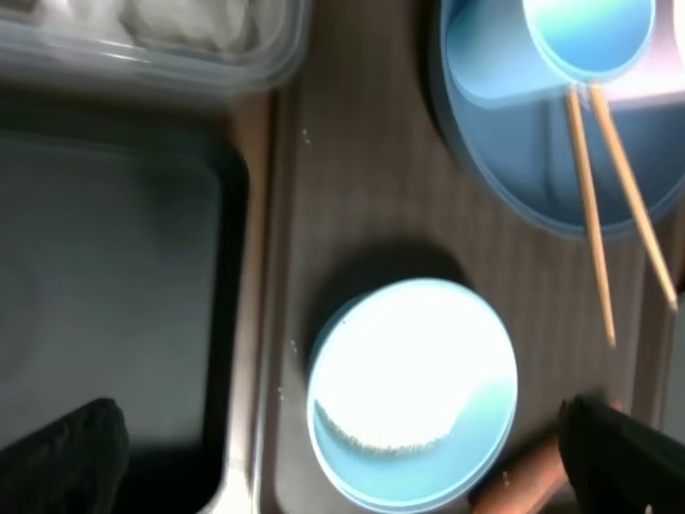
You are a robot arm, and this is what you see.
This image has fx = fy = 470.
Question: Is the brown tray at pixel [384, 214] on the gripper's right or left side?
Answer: right

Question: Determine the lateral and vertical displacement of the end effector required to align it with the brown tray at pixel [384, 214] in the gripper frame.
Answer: 2.7 cm right / 2.6 cm down

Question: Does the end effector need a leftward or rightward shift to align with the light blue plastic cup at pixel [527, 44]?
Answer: right

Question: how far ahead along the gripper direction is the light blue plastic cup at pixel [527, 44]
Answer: ~15.8 cm

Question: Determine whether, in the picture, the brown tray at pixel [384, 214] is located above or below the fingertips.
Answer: above

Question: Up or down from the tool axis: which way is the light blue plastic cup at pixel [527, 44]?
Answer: up

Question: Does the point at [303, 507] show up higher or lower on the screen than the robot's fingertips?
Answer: lower

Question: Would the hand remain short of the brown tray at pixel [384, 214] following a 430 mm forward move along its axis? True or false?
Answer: false

